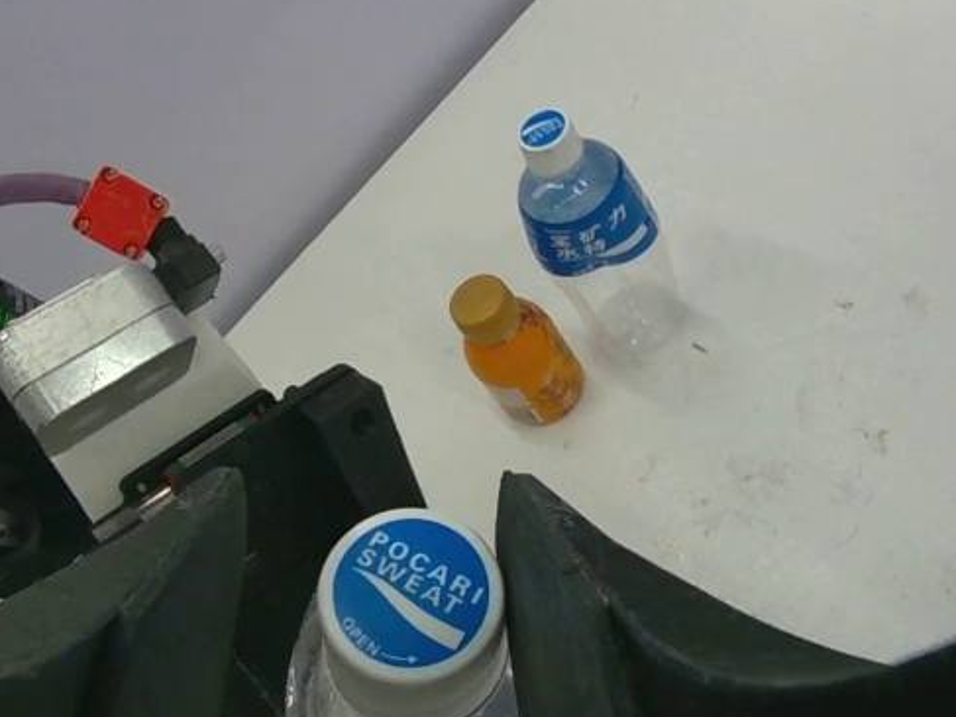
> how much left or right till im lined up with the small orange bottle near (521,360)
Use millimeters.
Right: 92 millimeters
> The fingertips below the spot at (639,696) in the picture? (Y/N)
N
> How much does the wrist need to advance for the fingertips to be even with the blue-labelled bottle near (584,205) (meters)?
About 0.30 meters
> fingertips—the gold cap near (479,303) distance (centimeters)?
About 40 centimeters
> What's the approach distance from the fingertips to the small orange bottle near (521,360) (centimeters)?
About 28 centimeters
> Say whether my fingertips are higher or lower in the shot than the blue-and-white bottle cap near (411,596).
Higher
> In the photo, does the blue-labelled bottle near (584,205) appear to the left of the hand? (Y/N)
N
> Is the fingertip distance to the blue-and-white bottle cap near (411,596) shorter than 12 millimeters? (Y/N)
N
